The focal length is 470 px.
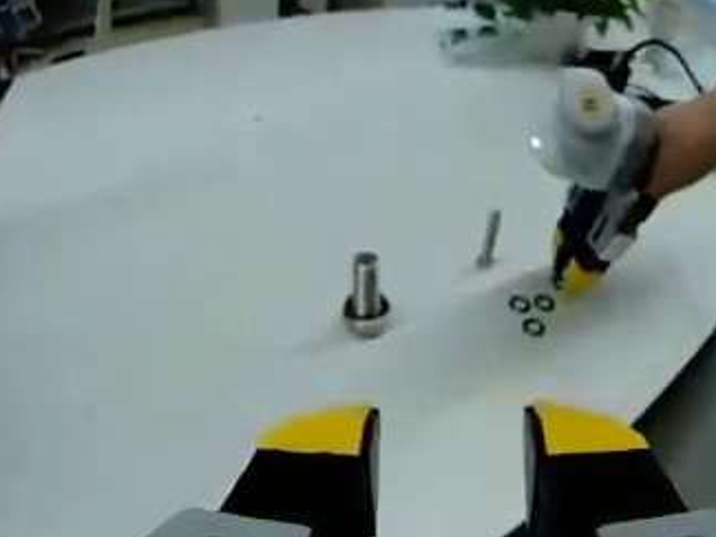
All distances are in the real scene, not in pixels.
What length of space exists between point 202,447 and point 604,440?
0.273 m

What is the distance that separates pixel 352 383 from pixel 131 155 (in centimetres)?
44.5

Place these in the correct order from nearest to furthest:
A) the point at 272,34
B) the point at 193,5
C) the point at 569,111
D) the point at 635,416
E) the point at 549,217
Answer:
the point at 569,111 < the point at 635,416 < the point at 549,217 < the point at 272,34 < the point at 193,5

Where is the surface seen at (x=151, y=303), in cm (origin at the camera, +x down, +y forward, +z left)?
(3.5, 38.2, 18.2)

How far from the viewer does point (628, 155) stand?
25.9 centimetres

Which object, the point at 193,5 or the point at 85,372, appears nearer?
the point at 85,372

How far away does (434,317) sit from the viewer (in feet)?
1.235

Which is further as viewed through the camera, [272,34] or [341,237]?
[272,34]

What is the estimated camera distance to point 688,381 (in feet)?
1.028

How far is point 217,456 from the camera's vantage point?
0.286 metres

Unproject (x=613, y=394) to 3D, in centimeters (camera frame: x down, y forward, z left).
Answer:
(10.2, 30.9, -18.7)

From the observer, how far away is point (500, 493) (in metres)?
0.263

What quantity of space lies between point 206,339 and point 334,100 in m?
0.477

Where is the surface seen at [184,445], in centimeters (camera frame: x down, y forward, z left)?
(12.2, 29.0, 12.2)

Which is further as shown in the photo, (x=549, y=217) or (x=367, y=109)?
(x=367, y=109)

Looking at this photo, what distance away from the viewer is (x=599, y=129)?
0.797ft

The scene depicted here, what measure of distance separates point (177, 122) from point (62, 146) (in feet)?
0.628

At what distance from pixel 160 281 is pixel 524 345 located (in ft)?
1.044

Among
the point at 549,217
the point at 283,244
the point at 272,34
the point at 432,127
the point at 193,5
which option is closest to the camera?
the point at 283,244

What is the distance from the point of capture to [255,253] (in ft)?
1.424

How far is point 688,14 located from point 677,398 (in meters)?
2.482

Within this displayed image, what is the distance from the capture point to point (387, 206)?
0.491 meters

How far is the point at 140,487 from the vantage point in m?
0.263
